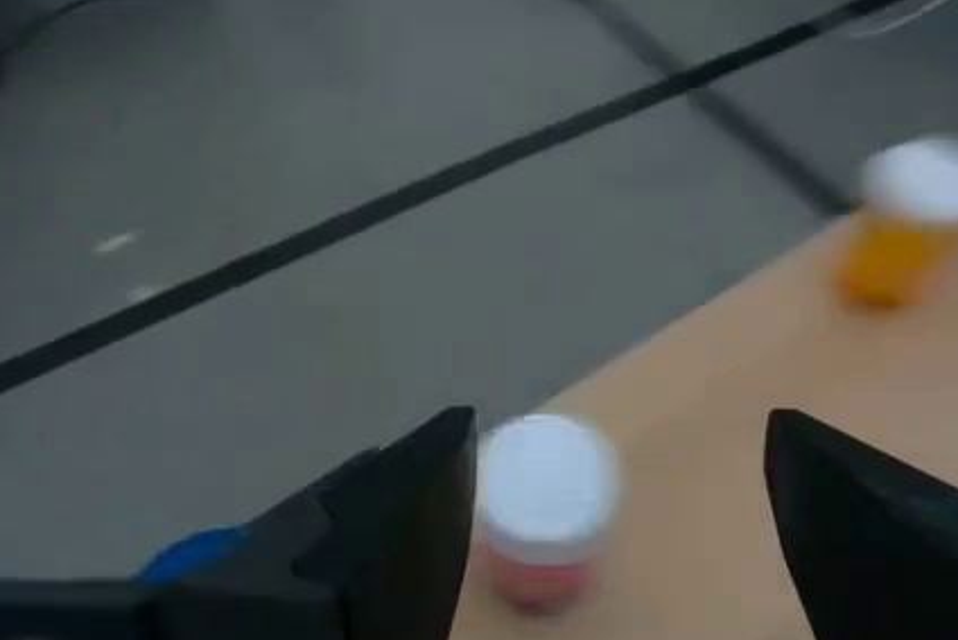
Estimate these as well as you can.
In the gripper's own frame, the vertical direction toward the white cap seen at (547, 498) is down.
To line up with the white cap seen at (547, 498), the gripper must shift left.
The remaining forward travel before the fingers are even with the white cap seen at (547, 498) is 6.9 cm.
